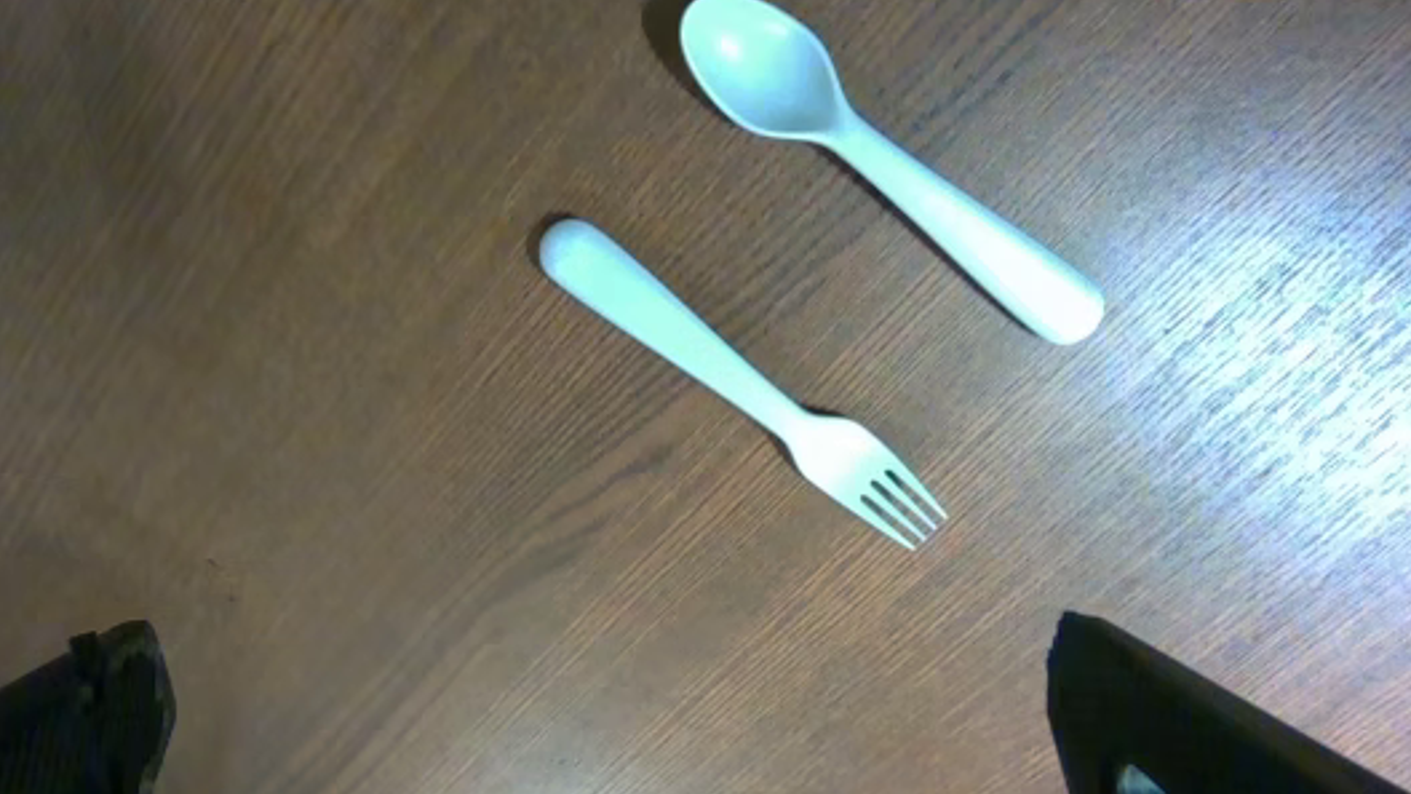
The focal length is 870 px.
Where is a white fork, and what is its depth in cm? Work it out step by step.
Pixel: (840, 453)
Endpoints: (543, 235), (935, 528)
Size in the image = √((935 − 543)² + (528 − 235)²) = 489 px
Actual size ≈ 16.8 cm
Distance = focal length × actual size / size in the image = 870 × 16.8 / 489 = 29.9 cm
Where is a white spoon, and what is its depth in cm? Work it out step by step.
Pixel: (757, 57)
Endpoints: (692, 4), (1070, 343)
Size in the image = √((1070 − 692)² + (343 − 4)²) = 508 px
Actual size ≈ 15.7 cm
Distance = focal length × actual size / size in the image = 870 × 15.7 / 508 = 26.9 cm
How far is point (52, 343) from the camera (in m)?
0.316
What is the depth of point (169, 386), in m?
0.316
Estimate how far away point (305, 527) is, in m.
0.326
